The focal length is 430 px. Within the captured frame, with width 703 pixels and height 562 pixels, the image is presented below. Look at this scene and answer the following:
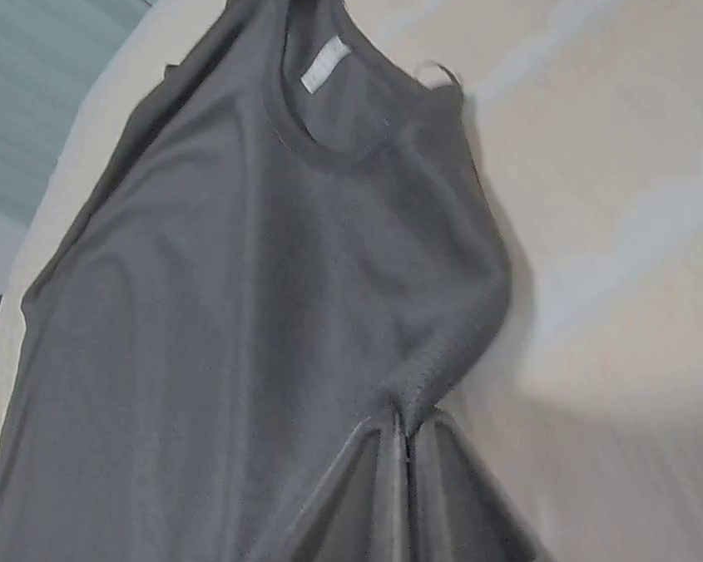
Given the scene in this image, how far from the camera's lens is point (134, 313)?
0.861 ft

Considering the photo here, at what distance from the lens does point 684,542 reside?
0.069 metres

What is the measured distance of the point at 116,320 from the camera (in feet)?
0.926

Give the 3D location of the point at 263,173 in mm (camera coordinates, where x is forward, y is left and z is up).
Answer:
(187, 40, 47)

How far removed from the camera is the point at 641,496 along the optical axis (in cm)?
7.8

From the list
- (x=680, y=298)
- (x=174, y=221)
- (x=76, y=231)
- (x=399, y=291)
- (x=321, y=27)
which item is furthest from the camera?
(x=76, y=231)

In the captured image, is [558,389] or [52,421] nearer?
[558,389]

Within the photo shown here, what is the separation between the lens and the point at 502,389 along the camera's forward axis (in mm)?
108

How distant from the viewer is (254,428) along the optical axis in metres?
0.151

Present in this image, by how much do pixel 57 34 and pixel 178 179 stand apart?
1.808 meters

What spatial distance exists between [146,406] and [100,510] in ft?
0.264

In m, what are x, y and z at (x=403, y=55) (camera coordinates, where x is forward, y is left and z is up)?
(0.174, -0.022, 0.100)

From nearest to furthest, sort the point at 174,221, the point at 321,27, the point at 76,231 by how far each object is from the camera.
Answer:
the point at 321,27 → the point at 174,221 → the point at 76,231

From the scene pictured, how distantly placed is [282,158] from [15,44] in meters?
2.071

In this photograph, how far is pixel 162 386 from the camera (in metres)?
0.212

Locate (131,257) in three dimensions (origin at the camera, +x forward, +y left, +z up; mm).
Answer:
(299, 159, 13)

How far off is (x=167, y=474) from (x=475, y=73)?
215 mm

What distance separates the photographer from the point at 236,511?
145 mm

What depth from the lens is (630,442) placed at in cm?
8.3

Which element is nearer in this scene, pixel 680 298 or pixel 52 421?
pixel 680 298

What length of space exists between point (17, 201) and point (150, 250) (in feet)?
8.790

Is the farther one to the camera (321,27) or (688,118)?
(321,27)
